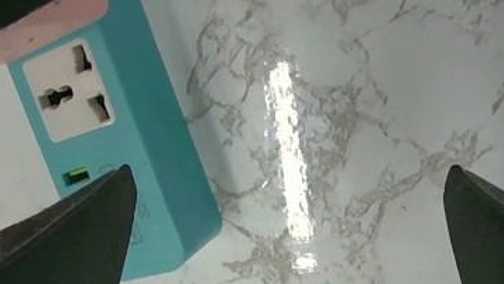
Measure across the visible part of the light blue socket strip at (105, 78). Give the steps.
Physical size ≈ 5.7 cm
Edges: (25, 109), (161, 58)
Apparent size = √((161 − 25)² + (109 − 58)²) = 145 px
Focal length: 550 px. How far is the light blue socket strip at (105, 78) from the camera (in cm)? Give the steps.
Distance = focal length × physical size / apparent size = 550 × 5.7 / 145 = 21.6 cm
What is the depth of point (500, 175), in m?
0.20
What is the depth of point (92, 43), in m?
0.20
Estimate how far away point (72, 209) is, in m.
0.11
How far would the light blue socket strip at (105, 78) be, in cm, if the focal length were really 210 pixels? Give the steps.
Distance = focal length × physical size / apparent size = 210 × 5.7 / 145 = 8.3 cm
